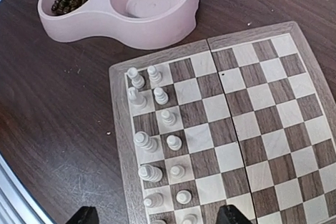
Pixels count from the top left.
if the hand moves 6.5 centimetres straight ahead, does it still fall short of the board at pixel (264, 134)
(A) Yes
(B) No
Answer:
A
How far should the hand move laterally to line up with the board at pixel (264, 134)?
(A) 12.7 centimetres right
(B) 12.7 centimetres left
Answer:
A
